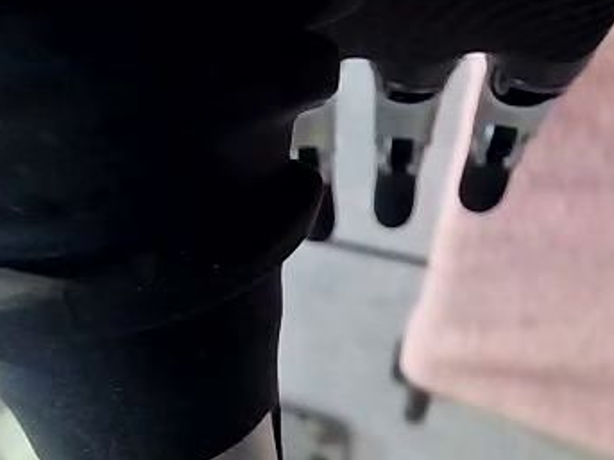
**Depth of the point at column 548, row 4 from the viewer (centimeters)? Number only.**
7.7

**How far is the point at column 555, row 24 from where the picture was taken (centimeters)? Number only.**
8.1

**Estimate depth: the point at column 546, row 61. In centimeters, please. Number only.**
9.0

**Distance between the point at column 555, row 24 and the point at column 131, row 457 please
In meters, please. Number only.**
0.087

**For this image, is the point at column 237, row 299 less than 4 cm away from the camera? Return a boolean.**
False

